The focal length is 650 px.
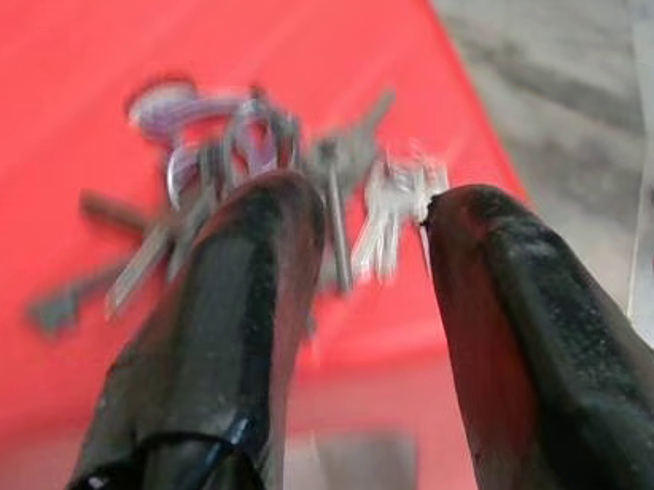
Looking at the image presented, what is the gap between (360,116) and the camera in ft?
0.758

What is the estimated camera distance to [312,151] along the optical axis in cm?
21.9

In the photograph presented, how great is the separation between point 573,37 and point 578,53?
0.033 metres

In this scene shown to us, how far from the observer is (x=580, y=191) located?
0.765 metres

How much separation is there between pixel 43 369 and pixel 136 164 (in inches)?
2.97

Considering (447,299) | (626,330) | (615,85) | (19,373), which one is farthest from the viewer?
(615,85)

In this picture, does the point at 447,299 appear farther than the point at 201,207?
No

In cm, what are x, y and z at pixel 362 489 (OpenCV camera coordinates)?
(3.2, 22.3, 58.6)

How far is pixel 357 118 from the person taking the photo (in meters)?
0.232

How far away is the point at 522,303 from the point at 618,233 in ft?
2.436

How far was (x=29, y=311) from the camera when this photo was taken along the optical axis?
19.7cm

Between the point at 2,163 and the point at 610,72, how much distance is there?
33.11 inches

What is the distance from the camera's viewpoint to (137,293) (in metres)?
0.199

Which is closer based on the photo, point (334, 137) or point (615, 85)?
point (334, 137)

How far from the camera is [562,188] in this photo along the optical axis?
769 millimetres

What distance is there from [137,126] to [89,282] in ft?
0.213

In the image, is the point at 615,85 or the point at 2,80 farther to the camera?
the point at 615,85

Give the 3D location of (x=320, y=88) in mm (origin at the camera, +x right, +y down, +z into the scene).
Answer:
(-2, -59, 243)

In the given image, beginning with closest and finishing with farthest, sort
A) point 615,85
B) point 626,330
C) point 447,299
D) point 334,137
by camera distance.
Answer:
point 626,330 < point 447,299 < point 334,137 < point 615,85

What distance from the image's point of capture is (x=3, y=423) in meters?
0.189

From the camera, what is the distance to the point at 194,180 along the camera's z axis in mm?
220

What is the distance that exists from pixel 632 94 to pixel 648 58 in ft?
0.265

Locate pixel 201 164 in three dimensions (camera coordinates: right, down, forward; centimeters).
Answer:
(-4.2, -2.7, 21.8)
